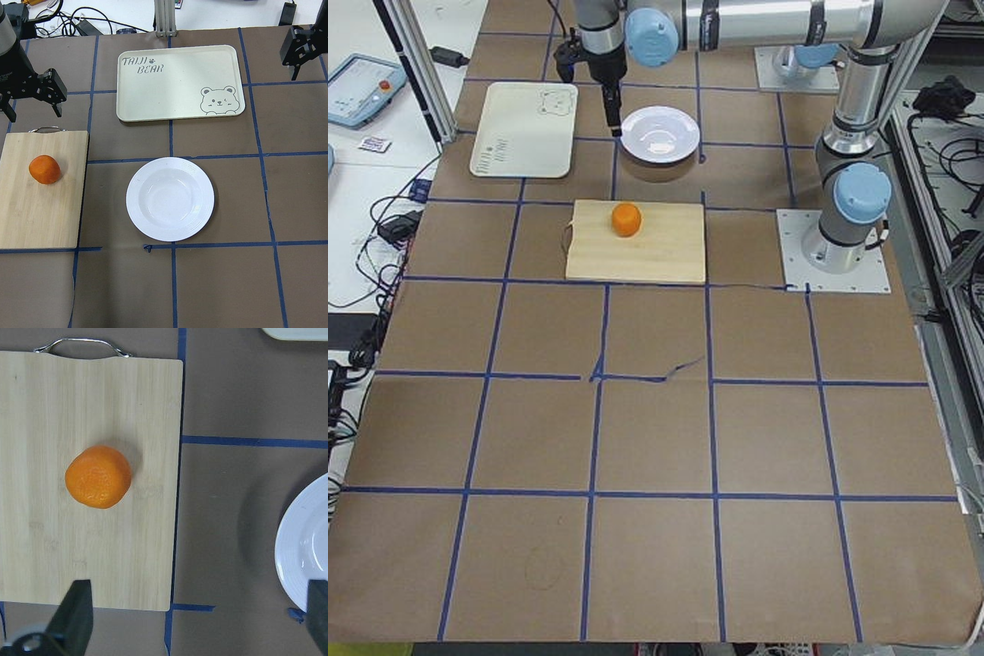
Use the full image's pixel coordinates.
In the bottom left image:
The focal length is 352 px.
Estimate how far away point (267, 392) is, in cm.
43.1
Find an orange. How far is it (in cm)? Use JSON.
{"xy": [98, 477], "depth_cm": 38.1}
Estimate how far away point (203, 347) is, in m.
0.420
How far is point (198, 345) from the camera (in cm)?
42.0
